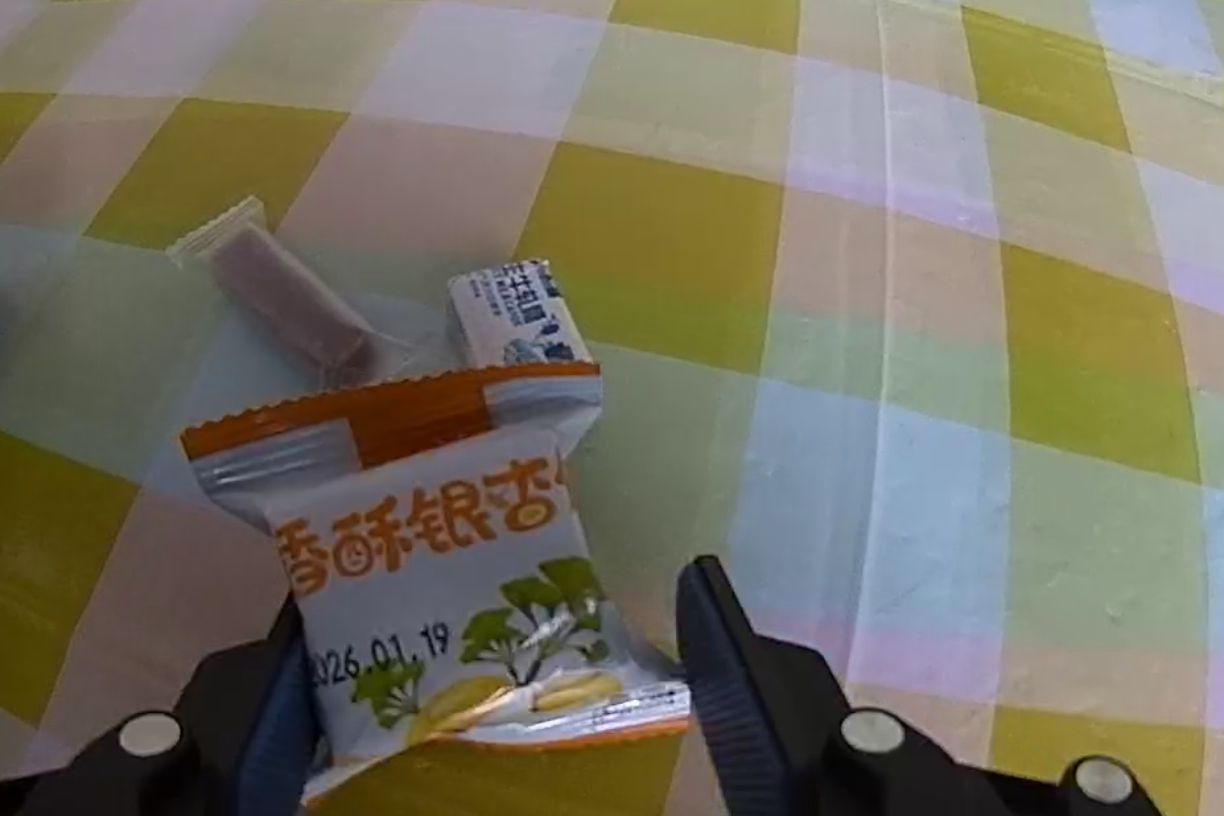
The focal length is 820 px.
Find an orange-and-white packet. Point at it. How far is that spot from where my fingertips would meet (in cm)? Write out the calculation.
Where the fingertips would meet: at (521, 603), depth ~ 12.9 cm
Orange-and-white packet: at (419, 507), depth ~ 10.1 cm
Ahead = object depth - fingertip depth = 10.1 - 12.9 = -2.8 cm
Right of the fingertips ~ -1.3 cm
Down from the fingertips ~ -2.0 cm
Total distance = sqrt(ahead**2 + right**2 + down**2) = sqrt((-2.8)**2 + (-1.3)**2 + (-2.0)**2) = 3.7 cm
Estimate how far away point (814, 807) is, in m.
0.070
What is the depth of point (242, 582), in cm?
14.1
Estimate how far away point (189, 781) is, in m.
0.072
